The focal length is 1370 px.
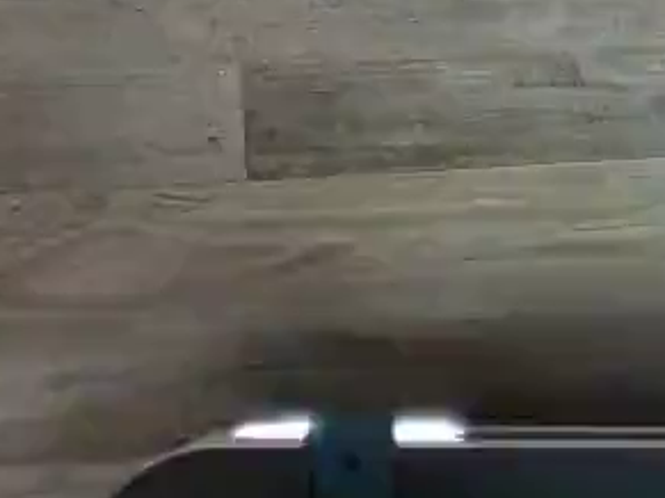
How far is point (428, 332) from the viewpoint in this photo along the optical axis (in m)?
0.990

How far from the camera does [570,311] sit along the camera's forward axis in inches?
38.37

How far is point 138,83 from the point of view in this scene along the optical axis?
1.024 metres

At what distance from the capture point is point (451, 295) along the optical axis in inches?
38.90

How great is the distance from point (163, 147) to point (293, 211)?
4.14 inches

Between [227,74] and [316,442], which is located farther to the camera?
[227,74]

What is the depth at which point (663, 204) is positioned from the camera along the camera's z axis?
96.6 centimetres

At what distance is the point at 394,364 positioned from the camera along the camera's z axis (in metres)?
0.994

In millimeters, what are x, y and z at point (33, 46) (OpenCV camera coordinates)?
(-214, -146, 1035)

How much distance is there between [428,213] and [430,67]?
106 millimetres

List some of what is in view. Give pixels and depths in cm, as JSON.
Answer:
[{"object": "grey plank floor", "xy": [483, 126], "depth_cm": 98.6}]

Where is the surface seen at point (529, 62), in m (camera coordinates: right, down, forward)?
(0.141, -0.134, 0.981)

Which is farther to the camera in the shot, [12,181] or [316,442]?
[12,181]

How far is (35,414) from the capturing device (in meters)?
1.032

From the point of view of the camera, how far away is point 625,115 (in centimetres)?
97.1

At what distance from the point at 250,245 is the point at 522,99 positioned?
224mm

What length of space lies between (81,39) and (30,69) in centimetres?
4.2

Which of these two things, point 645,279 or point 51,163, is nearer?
point 645,279
